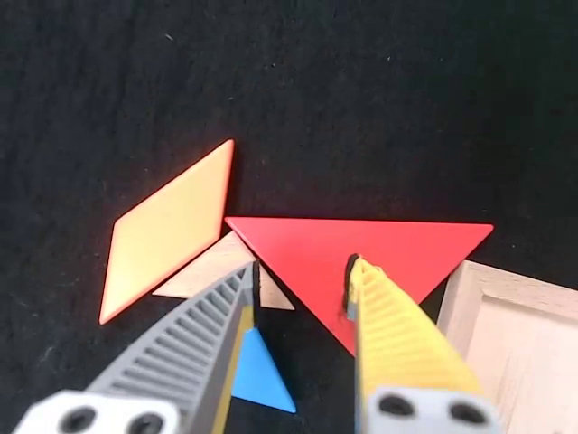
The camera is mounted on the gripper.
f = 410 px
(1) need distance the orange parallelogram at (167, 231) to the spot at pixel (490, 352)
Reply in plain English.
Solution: Straight-line distance, the orange parallelogram at (167, 231) to the spot at pixel (490, 352): 122 mm.
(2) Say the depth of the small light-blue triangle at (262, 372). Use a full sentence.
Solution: Along the camera's viewing axis, the small light-blue triangle at (262, 372) is 137 mm out.
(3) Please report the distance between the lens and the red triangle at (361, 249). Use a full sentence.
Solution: The distance between the lens and the red triangle at (361, 249) is 142 mm.
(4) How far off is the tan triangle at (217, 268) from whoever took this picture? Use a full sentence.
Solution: Measured from the camera, the tan triangle at (217, 268) is 138 mm away.
